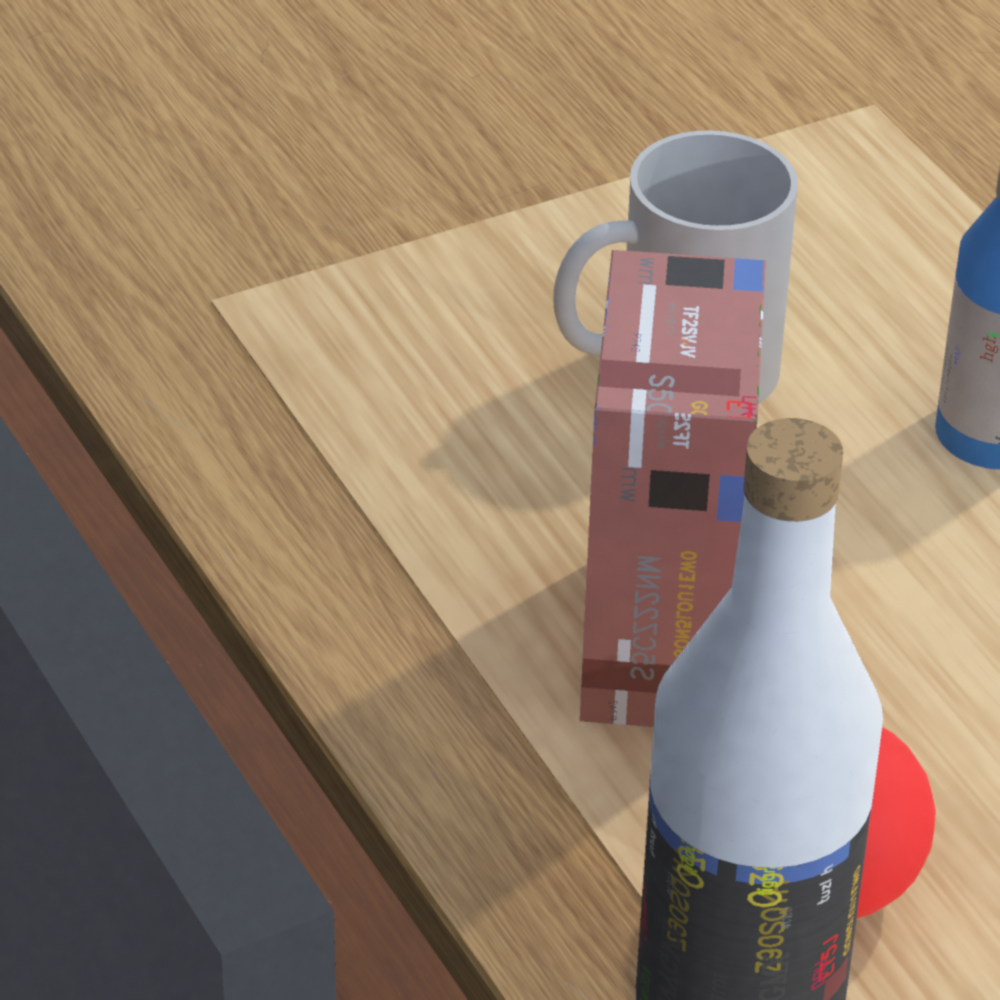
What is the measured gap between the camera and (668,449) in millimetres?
1274

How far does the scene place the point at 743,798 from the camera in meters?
1.096

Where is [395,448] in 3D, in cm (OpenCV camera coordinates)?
(-4.7, -2.3, 150.2)

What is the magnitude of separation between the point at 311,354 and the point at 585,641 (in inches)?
10.62

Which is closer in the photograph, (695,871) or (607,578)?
(695,871)

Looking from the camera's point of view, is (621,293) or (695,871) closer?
(695,871)

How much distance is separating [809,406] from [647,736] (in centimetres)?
22.6

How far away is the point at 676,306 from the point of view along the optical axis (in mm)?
1311

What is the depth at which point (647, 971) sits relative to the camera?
1188 mm

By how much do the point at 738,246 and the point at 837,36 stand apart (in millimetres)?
336

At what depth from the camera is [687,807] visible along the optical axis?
111.3cm

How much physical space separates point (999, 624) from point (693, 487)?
204 millimetres

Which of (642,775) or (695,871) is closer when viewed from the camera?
(695,871)

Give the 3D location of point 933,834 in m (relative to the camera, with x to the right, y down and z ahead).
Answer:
(0.165, 0.127, 1.277)

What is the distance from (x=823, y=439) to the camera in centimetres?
104.8

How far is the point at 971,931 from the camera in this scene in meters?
1.295

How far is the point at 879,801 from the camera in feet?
4.109

